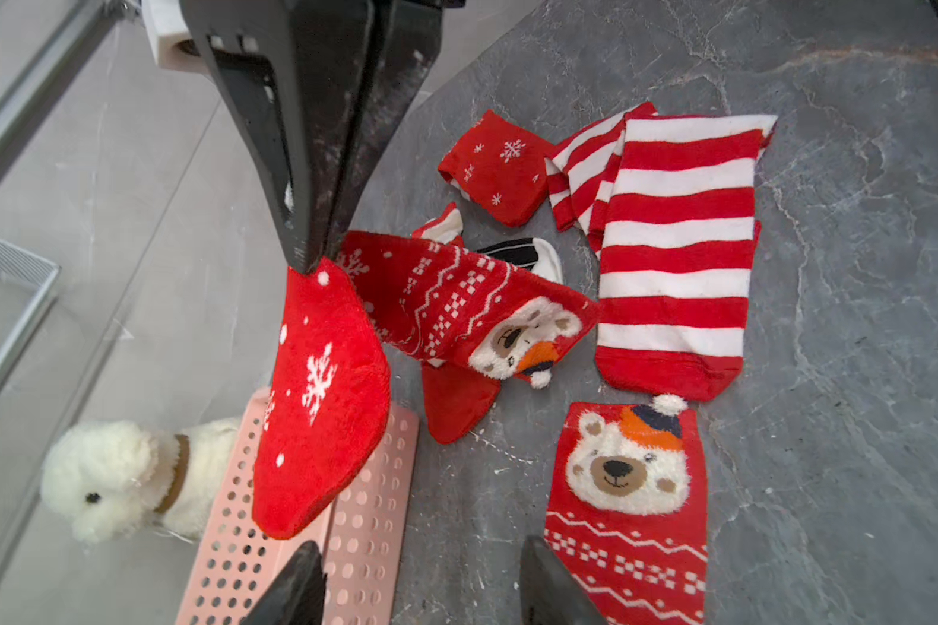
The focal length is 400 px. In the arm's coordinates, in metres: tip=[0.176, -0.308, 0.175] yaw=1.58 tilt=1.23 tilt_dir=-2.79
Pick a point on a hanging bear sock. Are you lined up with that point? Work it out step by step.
Hanging bear sock: at (326, 419)
Going straight down, the gripper lands at: (652, 603)
Gap right in the image ~ -0.022 m
Gap up in the image ~ 0.037 m
Image right, in the arm's axes = (cos(yaw), sin(yaw)) = (cos(1.58), sin(1.58)) = (-0.009, 1.000)
Image up, in the arm's axes = (-sin(yaw), cos(yaw)) = (-1.000, -0.009)
Move = gap right * image right + gap up * image up = -0.022 * (-0.009, 1.000) + 0.037 * (-1.000, -0.009) = (-0.037, -0.022) m
Target = tip + move = (0.176, -0.308) + (-0.037, -0.022) = (0.139, -0.330) m
Length of the move = sqrt((-0.037)**2 + (-0.022)**2) = 0.043 m
Lined up (within 0.02 m)? 0.043 >= 0.02, so no
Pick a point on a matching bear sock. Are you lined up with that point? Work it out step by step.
Matching bear sock: at (627, 524)
Going straight down, the gripper lands at: (652, 603)
Gap right in the image ~ -0.002 m
Gap up in the image ~ 0.033 m
Image right, in the arm's axes = (cos(yaw), sin(yaw)) = (cos(1.58), sin(1.58)) = (-0.009, 1.000)
Image up, in the arm's axes = (-sin(yaw), cos(yaw)) = (-1.000, -0.009)
Move = gap right * image right + gap up * image up = -0.002 * (-0.009, 1.000) + 0.033 * (-1.000, -0.009) = (-0.033, -0.002) m
Target = tip + move = (0.176, -0.308) + (-0.033, -0.002) = (0.143, -0.310) m
Length of the move = sqrt((-0.033)**2 + (-0.002)**2) = 0.033 m
Lined up (within 0.02 m)? 0.033 >= 0.02, so no
